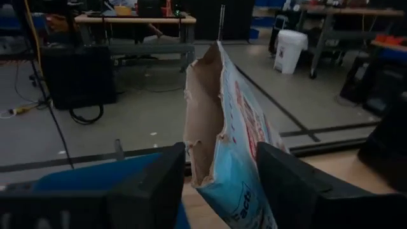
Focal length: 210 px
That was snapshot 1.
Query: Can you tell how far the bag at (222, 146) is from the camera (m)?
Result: 0.09
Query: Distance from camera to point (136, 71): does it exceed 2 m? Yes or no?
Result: Yes.
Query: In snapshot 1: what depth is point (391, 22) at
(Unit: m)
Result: 3.28
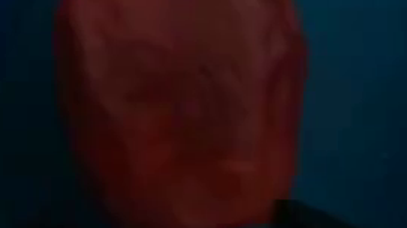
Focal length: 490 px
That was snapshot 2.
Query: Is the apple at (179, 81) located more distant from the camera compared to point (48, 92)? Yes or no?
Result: No.
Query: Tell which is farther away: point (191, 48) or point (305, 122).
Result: point (305, 122)
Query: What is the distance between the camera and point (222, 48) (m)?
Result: 0.11
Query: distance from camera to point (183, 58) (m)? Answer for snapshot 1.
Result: 3.09
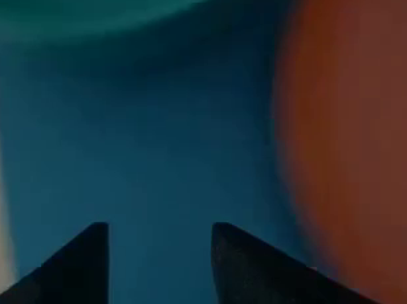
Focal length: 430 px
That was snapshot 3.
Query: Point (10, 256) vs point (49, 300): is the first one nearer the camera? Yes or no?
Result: No.
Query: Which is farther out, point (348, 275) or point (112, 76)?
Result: point (112, 76)
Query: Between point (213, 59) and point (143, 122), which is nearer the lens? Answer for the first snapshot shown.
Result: point (213, 59)
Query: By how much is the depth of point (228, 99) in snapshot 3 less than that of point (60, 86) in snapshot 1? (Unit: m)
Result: 1.63
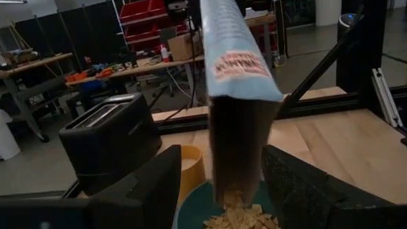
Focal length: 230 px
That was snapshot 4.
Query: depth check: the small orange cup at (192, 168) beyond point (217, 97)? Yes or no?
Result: Yes.
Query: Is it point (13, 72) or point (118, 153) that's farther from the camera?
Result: point (13, 72)
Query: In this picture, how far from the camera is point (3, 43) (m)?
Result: 4.33
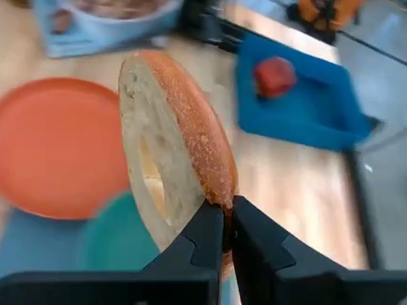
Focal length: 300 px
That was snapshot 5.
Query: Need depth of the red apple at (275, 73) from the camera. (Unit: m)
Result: 0.55
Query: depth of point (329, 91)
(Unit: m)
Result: 0.67
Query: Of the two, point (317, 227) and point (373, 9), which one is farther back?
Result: point (373, 9)
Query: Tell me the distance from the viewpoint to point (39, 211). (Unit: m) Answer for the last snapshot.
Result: 0.32
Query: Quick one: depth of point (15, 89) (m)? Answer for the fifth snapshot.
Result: 0.37
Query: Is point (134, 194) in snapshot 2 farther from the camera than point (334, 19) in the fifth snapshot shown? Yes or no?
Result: No.
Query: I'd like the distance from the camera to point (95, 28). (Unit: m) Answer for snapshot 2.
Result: 0.10
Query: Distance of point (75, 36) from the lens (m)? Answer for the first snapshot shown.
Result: 2.36
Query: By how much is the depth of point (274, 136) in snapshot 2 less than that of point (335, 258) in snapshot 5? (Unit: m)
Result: 0.36
